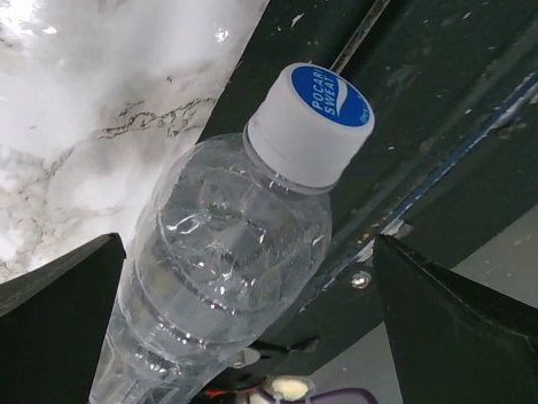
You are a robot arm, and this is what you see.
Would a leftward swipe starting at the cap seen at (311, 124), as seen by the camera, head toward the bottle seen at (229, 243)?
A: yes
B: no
A: yes
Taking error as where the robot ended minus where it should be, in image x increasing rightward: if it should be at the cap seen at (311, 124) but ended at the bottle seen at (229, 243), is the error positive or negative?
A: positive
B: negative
B: negative
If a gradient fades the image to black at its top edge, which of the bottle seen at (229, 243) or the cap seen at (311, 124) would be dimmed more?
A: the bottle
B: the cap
B: the cap
